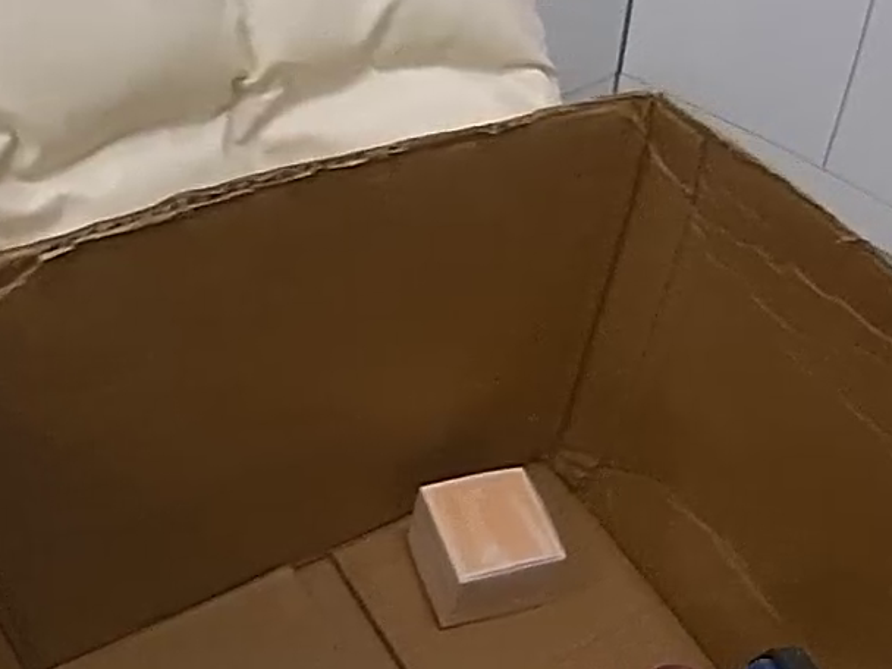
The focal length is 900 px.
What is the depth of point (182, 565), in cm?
36.9
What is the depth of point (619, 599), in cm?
41.2
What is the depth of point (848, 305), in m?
0.275
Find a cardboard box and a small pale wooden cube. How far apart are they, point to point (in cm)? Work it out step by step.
Cardboard box: pixel (157, 440), depth ≈ 30.9 cm
Small pale wooden cube: pixel (484, 546), depth ≈ 37.4 cm
Gap across the image ≈ 13.3 cm
Depth gap = 37.4 - 30.9 = 6.5 cm
Distance = √(gap across the image² + depth gap²) = √(13.3² + 6.5²) = 14.8 cm
